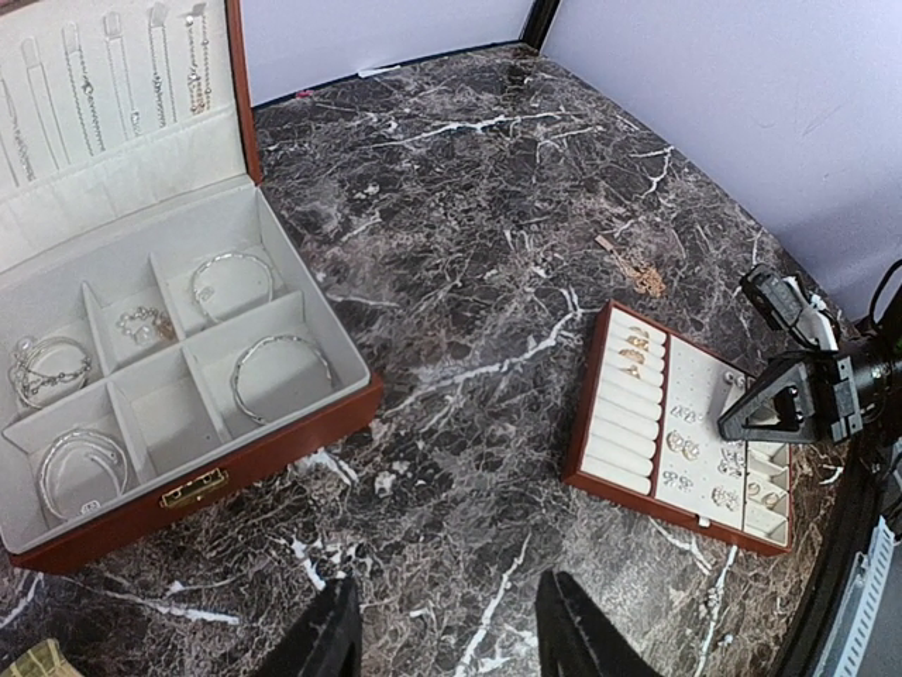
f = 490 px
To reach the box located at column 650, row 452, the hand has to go right.
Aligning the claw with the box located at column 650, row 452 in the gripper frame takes 0.146m to the right and 0.113m down.
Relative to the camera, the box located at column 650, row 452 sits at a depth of 0.316m.
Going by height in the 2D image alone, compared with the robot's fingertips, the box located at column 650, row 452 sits higher.
